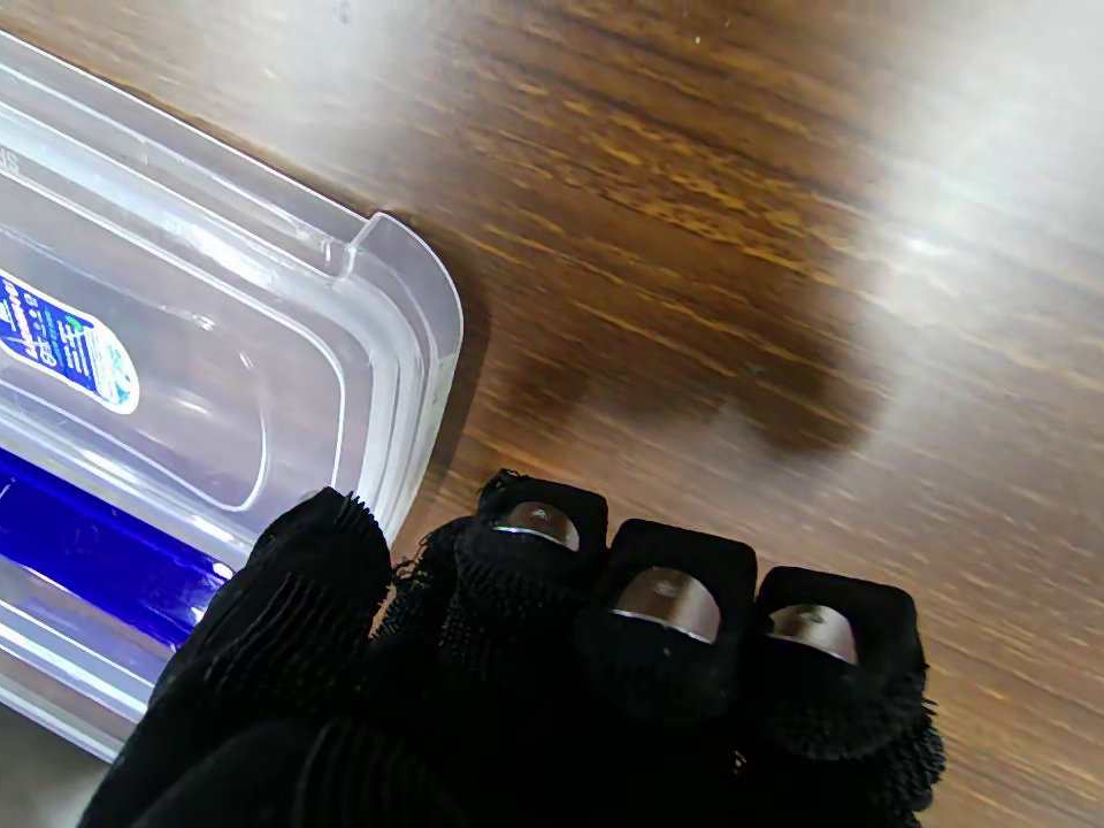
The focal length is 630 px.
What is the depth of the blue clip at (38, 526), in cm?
20.1
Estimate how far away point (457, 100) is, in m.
0.101
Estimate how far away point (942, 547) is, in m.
0.124
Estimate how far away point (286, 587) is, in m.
0.097
